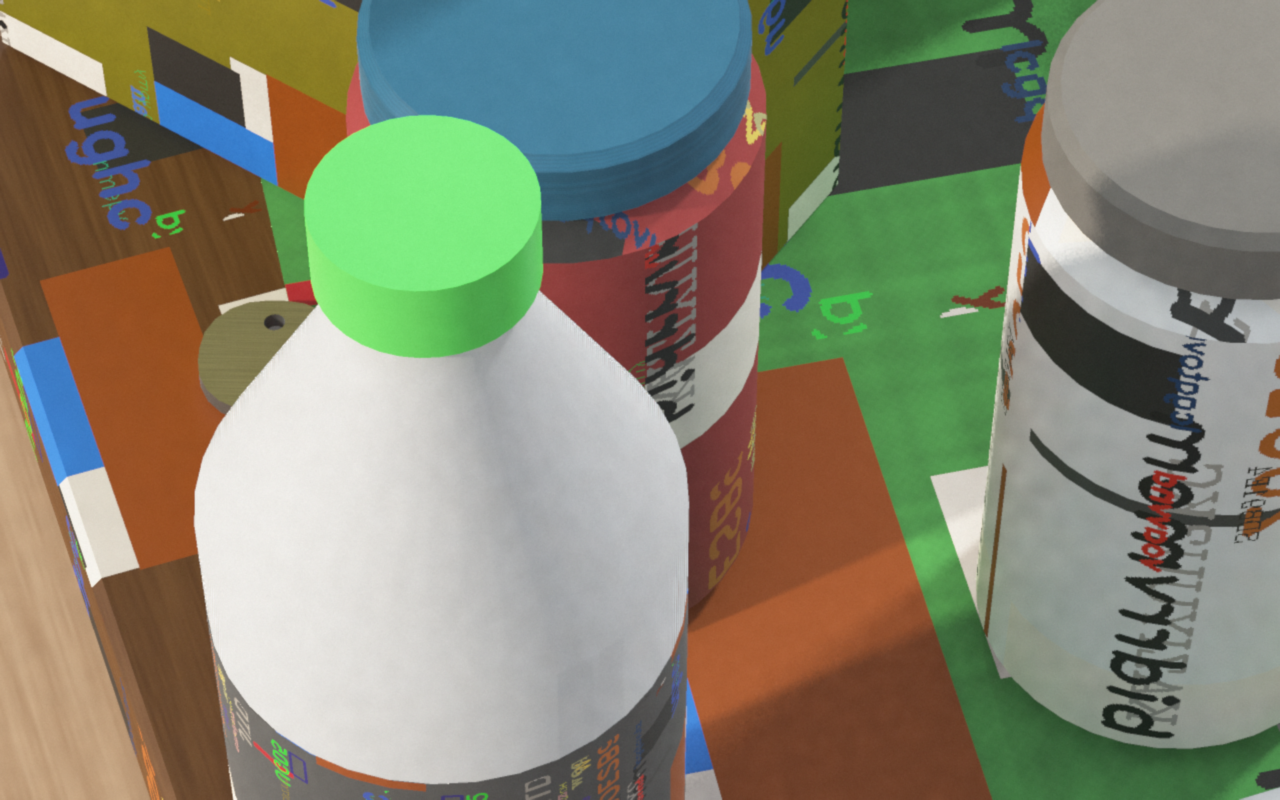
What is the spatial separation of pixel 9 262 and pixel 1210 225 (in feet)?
0.888

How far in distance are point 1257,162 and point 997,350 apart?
0.157m

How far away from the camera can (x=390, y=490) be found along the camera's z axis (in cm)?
51.4

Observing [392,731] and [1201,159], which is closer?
[392,731]

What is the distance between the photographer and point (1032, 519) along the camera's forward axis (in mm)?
656

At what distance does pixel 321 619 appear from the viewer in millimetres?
525

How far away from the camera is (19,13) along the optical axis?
0.786 metres

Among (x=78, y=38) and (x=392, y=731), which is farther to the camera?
(x=78, y=38)

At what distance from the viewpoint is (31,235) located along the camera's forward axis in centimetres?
76.6

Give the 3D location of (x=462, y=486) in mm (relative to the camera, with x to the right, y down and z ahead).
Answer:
(-23, 11, 514)

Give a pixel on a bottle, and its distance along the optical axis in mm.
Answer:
(443, 511), 515 mm

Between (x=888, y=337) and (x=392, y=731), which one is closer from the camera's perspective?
(x=392, y=731)

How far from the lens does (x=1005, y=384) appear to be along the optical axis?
650mm

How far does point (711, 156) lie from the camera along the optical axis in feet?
2.031

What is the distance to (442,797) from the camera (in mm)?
544

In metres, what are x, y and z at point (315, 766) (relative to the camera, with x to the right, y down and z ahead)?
(-0.045, 0.051, 0.546)

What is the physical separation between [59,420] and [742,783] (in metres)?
0.150

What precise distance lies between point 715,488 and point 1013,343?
68 mm
